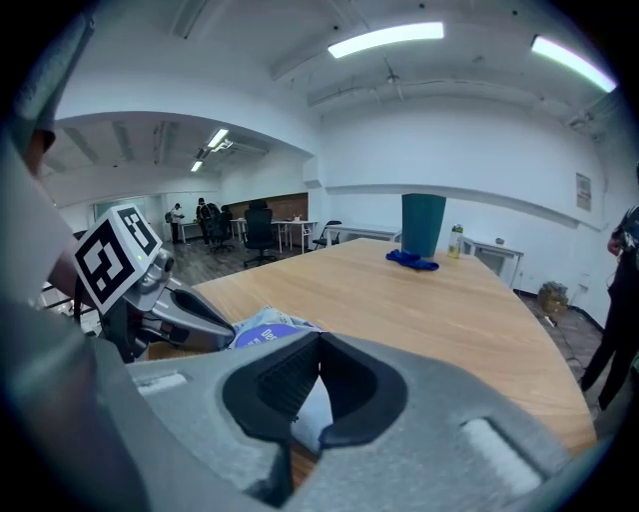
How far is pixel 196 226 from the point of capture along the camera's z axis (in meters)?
4.614

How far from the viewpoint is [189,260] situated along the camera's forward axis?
8.776 ft

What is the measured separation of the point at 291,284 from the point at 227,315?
166 mm

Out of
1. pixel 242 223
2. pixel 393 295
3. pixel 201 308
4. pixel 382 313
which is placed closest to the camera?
pixel 201 308

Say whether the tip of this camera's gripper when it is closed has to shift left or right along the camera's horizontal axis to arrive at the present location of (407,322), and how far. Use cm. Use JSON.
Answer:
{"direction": "right", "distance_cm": 15.7}

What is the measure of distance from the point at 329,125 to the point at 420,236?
319.4 cm

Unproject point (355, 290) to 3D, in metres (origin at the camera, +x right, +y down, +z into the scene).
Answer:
(0.079, 0.078, 0.348)

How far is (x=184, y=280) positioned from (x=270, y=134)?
2.540 m

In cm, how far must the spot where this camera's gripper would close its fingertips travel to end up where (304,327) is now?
8.9

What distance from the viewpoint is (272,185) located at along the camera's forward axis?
147.63 inches

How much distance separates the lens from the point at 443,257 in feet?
2.135

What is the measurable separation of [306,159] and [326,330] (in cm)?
333.8

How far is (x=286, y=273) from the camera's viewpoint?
1.425ft

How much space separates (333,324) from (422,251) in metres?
0.608

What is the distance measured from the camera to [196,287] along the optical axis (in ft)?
1.026

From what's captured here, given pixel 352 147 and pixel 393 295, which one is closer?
pixel 393 295

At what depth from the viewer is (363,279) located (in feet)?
1.334

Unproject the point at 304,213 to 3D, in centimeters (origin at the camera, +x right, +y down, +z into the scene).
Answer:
(-44.3, -104.0, 344.5)

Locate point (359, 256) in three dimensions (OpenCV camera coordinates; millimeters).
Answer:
(158, -5, 630)

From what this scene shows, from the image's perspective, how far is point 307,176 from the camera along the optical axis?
2829 millimetres

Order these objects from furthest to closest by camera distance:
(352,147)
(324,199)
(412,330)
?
(324,199)
(352,147)
(412,330)

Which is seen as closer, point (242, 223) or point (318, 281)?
point (318, 281)

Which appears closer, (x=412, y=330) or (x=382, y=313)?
(x=412, y=330)

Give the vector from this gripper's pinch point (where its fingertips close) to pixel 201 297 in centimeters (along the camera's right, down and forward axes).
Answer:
(-15.9, 0.1, 6.2)

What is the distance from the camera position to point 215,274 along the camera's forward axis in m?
2.104

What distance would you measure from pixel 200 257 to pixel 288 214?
93.46 inches

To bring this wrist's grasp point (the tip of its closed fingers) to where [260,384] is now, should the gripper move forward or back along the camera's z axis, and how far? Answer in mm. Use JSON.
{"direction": "back", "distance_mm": 44}
